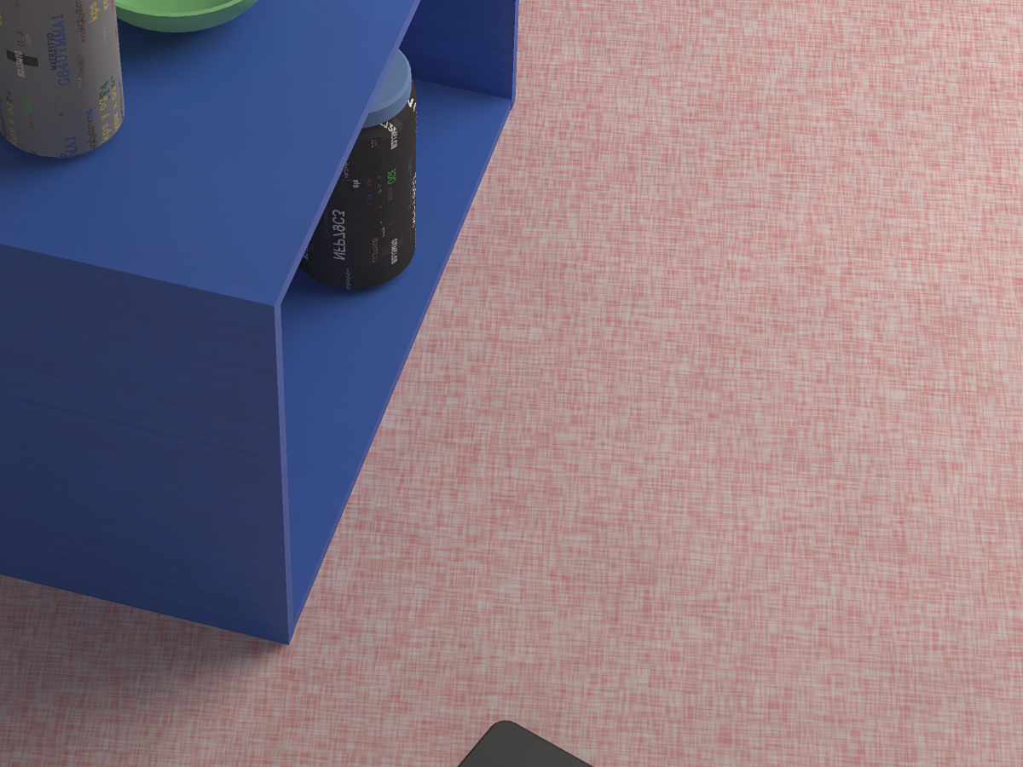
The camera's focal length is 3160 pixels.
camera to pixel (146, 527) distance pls approximately 1.71 m
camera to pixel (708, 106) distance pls approximately 2.06 m
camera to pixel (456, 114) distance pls approximately 2.04 m
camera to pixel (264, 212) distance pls approximately 1.60 m
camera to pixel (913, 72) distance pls approximately 2.09 m
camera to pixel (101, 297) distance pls approximately 1.58 m
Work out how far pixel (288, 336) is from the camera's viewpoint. approximately 1.90 m
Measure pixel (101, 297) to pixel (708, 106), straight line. approximately 0.60 m
